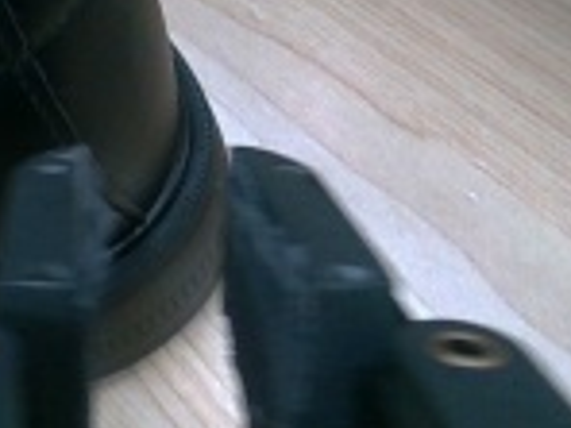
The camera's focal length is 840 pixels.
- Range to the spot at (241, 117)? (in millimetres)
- 200 mm or so.
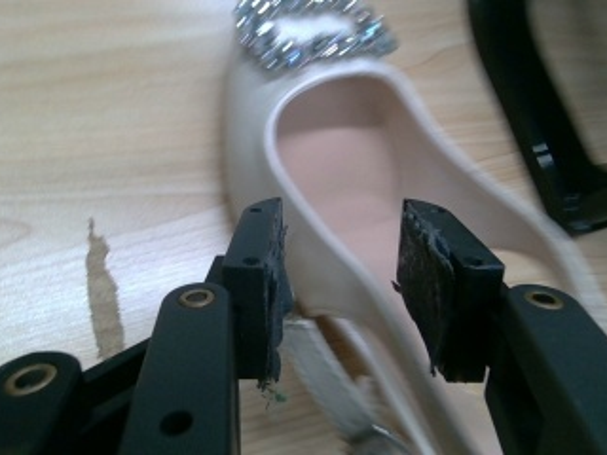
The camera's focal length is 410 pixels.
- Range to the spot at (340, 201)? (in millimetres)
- 180 mm or so.
